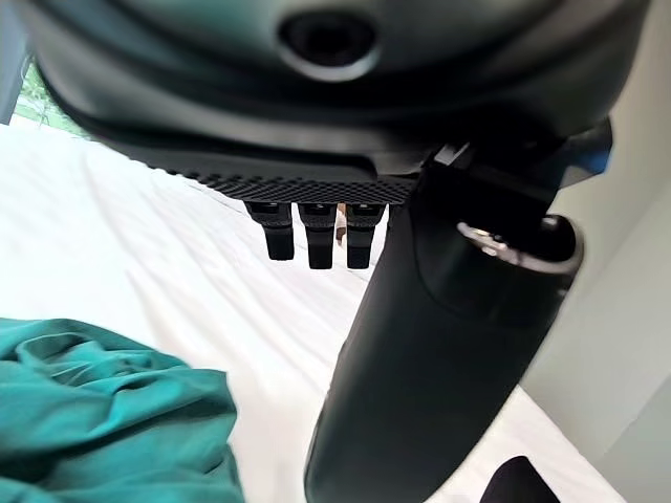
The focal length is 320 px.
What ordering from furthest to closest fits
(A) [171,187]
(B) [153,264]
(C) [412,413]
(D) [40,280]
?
(A) [171,187] → (B) [153,264] → (D) [40,280] → (C) [412,413]

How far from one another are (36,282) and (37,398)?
0.227 metres

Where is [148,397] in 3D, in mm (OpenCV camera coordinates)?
(-116, 77, 183)

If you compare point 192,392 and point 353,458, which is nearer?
point 353,458

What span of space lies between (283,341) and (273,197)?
1.228 ft

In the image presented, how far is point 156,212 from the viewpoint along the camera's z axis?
2.048 feet

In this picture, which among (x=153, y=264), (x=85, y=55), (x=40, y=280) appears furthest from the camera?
(x=153, y=264)

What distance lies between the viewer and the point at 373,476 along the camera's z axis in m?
0.076

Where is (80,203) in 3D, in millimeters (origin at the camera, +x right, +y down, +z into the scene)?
(-428, -95, 502)

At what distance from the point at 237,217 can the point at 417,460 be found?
0.884 metres

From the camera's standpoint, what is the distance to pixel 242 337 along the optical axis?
39.1cm

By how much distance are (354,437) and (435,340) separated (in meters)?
0.034

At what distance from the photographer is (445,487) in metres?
0.330

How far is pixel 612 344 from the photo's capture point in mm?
1233

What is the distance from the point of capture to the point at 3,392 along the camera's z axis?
144 millimetres

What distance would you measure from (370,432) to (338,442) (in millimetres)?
11

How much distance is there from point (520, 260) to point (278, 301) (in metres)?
0.511

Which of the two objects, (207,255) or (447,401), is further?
(207,255)

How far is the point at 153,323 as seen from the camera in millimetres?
339

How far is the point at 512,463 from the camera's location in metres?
0.278

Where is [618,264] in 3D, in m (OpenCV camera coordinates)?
(1.031, 0.003, 1.226)

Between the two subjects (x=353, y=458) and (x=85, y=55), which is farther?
(x=353, y=458)

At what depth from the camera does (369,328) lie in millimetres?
67
